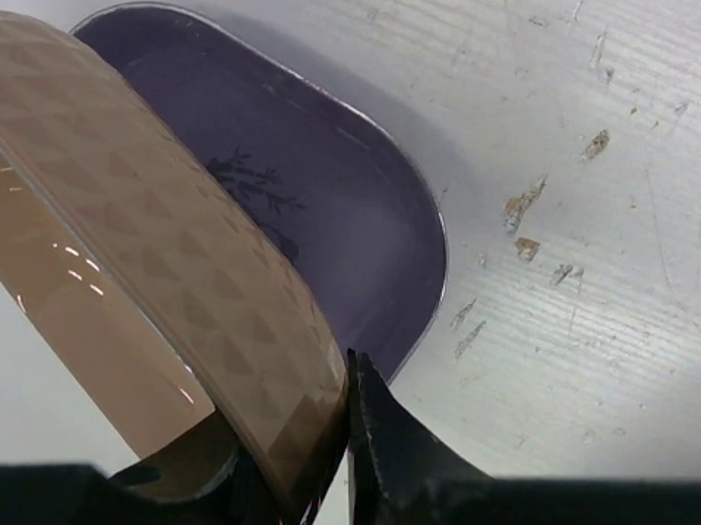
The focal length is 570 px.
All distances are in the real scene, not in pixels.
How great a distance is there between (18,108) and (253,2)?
11.9 cm

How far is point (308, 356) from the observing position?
103 mm

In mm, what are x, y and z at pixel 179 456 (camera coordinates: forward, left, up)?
(80, 25, -28)

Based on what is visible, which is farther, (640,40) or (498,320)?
(498,320)

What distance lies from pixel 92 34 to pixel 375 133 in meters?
0.091

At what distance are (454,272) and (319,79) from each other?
79mm

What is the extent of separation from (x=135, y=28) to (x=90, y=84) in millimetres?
90

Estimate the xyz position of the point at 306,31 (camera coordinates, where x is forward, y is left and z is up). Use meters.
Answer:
(0.186, 0.014, 0.074)

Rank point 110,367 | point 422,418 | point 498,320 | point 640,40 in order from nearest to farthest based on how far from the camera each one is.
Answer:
point 640,40 < point 110,367 < point 498,320 < point 422,418

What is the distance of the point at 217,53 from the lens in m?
0.190

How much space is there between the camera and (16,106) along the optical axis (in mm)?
87

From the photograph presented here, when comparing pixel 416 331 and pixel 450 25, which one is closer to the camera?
pixel 450 25

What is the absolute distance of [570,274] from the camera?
0.614 ft

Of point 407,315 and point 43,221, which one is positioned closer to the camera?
point 43,221

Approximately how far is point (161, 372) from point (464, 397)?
0.363 ft

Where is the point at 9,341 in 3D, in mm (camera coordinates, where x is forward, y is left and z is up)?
(282, 172, -40)

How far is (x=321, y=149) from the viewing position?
19.6 cm

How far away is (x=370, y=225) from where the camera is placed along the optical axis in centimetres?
20.0

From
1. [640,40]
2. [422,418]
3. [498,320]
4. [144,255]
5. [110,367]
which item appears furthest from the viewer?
[422,418]

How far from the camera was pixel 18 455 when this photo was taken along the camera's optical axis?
31.5 cm

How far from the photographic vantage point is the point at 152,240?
0.088m

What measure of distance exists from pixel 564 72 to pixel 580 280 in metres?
0.065

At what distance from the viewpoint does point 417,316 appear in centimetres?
20.6
